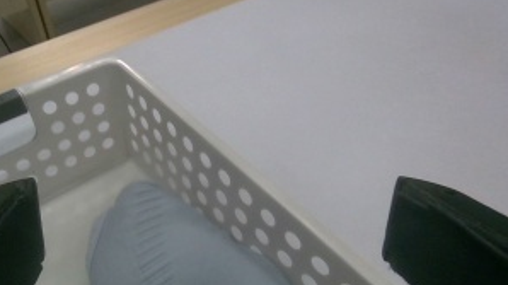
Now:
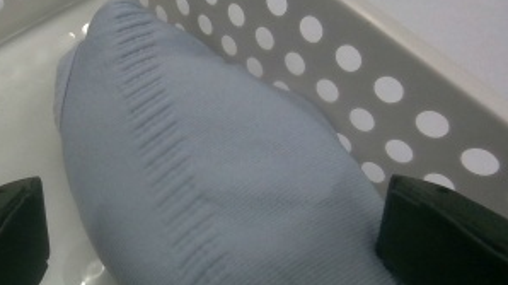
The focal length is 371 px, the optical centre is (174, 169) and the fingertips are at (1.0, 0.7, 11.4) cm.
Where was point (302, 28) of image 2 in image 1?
[262, 215]
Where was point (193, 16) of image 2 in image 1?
[193, 190]
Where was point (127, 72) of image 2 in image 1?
[140, 237]
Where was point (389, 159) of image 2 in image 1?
out of view
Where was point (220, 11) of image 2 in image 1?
[211, 192]
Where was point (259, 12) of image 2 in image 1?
[236, 199]
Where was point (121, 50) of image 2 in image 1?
[138, 219]
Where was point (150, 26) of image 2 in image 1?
[160, 201]
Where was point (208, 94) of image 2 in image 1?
[197, 258]
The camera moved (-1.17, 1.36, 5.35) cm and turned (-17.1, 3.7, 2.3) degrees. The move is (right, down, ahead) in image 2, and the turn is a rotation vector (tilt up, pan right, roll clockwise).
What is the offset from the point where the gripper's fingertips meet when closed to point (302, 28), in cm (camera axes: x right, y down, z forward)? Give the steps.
Match in image 1: (262, 215)
Lens distortion: small
Corrected for the turn = (262, 215) rotated by (17.1, -3.7, -2.3) degrees = (237, 100)
Shift in y = 100 − 28 = 72 px
Pixels from centre = 100 − 169 = -69 px
Depth = (focal length × move down − pixels from centre × move ahead) ÷ shift = (371 × 1.36 − (-69) × 5.35) ÷ 72 = (504.56 − (-369.15)) ÷ 72 = 873.71 ÷ 72 = 12.1 cm
Right of the camera = (x − centre x) × depth ÷ focal length = (302 − 174) × 12.1 ÷ 371 = 4.2 cm
Down from the camera = (y − centre y) × depth ÷ focal length = (28 − 169) × 12.1 ÷ 371 = -4.6 cm
Offset = (right, down, depth) − fingertips = (4.2, -4.6, 12.1) − (1.0, 0.7, 11.4) = (3.2, -5.3, 0.7) cm
Between the fingers? no
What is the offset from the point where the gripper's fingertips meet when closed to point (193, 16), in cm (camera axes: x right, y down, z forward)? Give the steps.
Match in image 1: (193, 190)
Lens distortion: small
Corrected for the turn = (193, 190) rotated by (17.1, -3.7, -2.3) degrees = (168, 77)
Shift in y = 77 − 16 = 61 px
Pixels from centre = 77 − 169 = -92 px
Depth = (focal length × move down − pixels from centre × move ahead) ÷ shift = (371 × 1.36 − (-92) × 5.35) ÷ 61 = (504.56 − (-492.2)) ÷ 61 = 996.76 ÷ 61 = 16.3 cm
Right of the camera = (x − centre x) × depth ÷ focal length = (193 − 174) × 16.3 ÷ 371 = 0.8 cm
Down from the camera = (y − centre y) × depth ÷ focal length = (16 − 169) × 16.3 ÷ 371 = -6.7 cm
Offset = (right, down, depth) − fingertips = (0.8, -6.7, 16.3) − (1.0, 0.7, 11.4) = (-0.2, -7.4, 4.9) cm
Between the fingers? no
